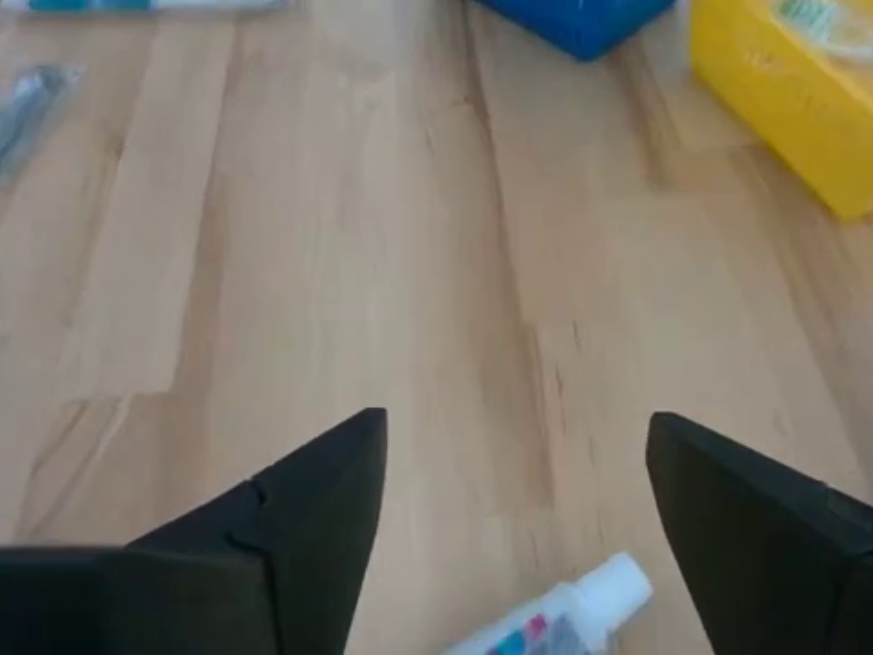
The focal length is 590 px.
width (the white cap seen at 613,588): 0.8 in
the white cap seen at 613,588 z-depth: 6.7 in
